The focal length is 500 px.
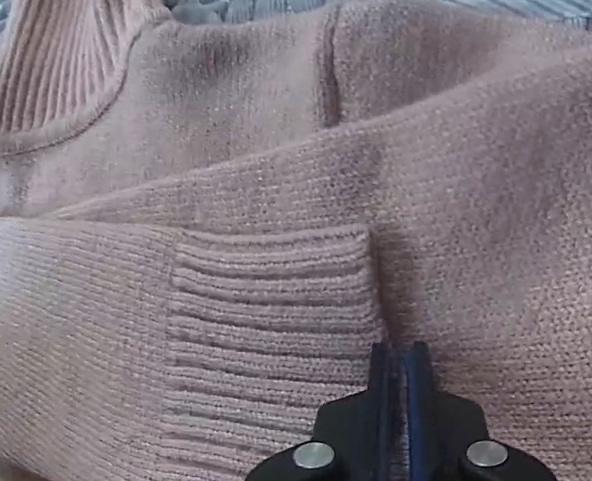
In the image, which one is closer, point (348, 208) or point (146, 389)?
point (348, 208)

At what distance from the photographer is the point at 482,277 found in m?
0.112

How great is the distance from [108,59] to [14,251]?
10.3 cm

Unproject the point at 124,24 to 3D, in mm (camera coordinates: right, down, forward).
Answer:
(-87, -101, 214)

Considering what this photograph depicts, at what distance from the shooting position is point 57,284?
0.196 m

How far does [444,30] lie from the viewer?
129 mm

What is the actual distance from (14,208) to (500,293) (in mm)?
247

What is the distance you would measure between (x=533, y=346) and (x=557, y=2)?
104 millimetres

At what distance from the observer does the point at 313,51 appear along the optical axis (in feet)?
0.476

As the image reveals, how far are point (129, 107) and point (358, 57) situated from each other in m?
0.108

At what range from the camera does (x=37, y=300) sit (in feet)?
0.664

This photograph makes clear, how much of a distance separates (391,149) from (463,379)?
0.061m

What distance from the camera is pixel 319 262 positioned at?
13.6 cm

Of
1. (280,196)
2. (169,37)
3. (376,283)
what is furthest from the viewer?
(169,37)

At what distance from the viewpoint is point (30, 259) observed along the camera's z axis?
21.1cm

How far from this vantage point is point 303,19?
15.1 cm

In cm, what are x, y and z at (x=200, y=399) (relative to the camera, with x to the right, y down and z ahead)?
(-3.1, 4.9, 14.9)

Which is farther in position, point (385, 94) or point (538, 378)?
point (385, 94)

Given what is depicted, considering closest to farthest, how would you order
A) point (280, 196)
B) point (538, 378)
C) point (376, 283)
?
point (538, 378) < point (376, 283) < point (280, 196)

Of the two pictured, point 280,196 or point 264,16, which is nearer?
point 280,196

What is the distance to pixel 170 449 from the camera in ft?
0.492

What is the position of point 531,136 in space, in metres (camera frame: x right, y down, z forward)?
(0.051, -0.023, 0.099)

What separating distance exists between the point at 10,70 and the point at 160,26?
0.129 metres
